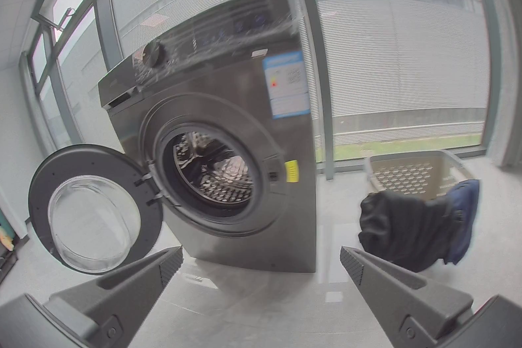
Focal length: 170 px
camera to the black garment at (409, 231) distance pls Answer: Somewhere near 34.3 cm.
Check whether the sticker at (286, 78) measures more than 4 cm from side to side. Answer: yes
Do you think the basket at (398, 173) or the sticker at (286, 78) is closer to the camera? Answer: Looks like the sticker.
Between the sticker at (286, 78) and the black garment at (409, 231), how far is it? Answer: ~48.8 cm
